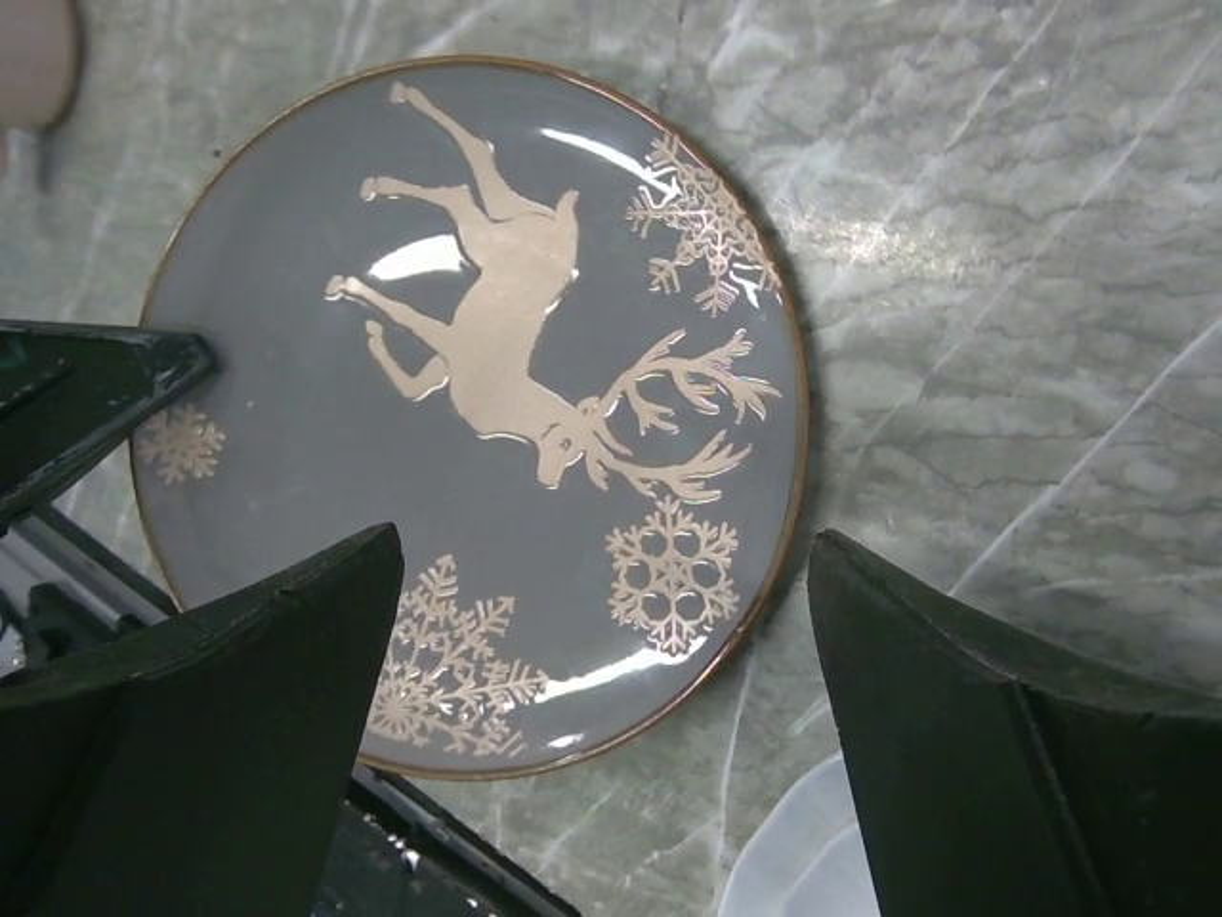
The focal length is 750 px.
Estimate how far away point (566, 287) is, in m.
0.222
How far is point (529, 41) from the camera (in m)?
0.247
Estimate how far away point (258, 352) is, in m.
0.250
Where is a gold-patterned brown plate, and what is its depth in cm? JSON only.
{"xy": [493, 314], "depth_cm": 23.0}
